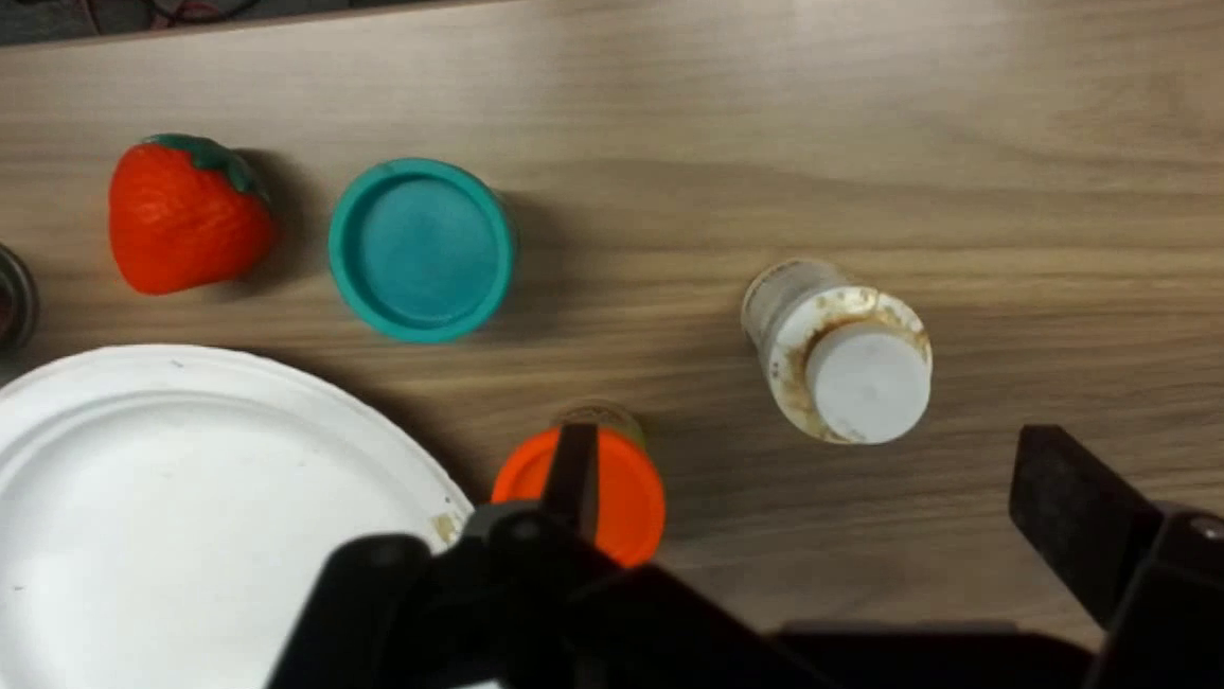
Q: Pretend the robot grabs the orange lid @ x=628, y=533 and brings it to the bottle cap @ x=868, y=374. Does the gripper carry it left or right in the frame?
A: right
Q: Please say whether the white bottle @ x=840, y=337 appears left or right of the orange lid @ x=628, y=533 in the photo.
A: right
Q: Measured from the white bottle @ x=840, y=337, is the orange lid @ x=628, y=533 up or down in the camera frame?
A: down
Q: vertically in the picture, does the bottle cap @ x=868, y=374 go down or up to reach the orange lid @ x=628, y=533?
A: down
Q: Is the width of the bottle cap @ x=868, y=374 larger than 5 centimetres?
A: no
